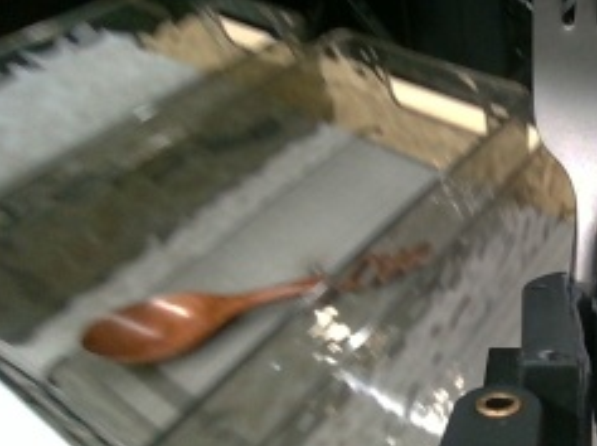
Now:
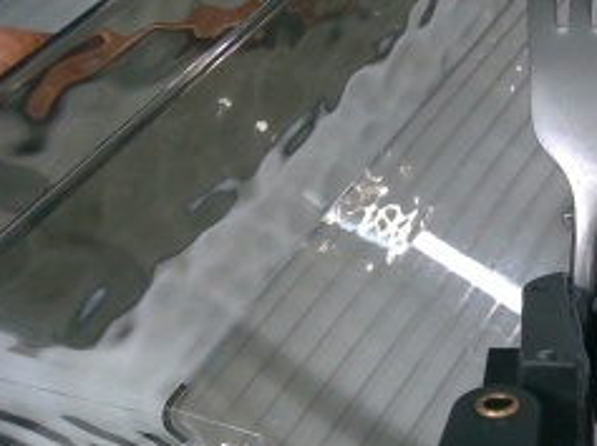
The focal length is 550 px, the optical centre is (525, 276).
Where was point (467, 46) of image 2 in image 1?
[503, 287]
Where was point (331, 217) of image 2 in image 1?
[409, 417]
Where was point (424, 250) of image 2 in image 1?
hidden
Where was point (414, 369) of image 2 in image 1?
out of view
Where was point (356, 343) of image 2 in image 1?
out of view
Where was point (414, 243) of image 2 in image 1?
hidden
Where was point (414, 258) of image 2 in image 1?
out of view
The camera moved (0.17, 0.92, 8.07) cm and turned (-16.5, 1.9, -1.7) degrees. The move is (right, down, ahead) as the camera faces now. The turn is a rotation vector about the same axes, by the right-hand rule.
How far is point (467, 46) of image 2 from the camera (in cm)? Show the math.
Match in image 1: (503, 287)
Lens distortion: small
With the camera's turn undone = (503, 287) rotated by (16.5, -1.9, 1.7) degrees = (486, 124)
Disparity in y = 124 - 46 = 78 px
Pixels from centre = 124 - 276 = -152 px
Depth = (focal length × move down - pixels from centre × move ahead) / disparity = (550 × 0.92 - (-152) × 8.07) / 78 = (506 - (-1226.64)) / 78 = 1732.64 / 78 = 22.2 cm
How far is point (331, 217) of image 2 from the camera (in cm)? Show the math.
Match in image 1: (409, 417)
Lens distortion: small
With the camera's turn undone = (409, 417) rotated by (16.5, -1.9, 1.7) degrees = (392, 252)
Disparity in x = 392 - 331 = 61 px
Pixels from centre = 392 - 525 = -133 px
Depth = (focal length × move right - pixels from centre × move ahead) / disparity = (550 × 0.17 - (-133) × 8.07) / 61 = (93.5 - (-1073.31)) / 61 = 1166.81 / 61 = 19.1 cm
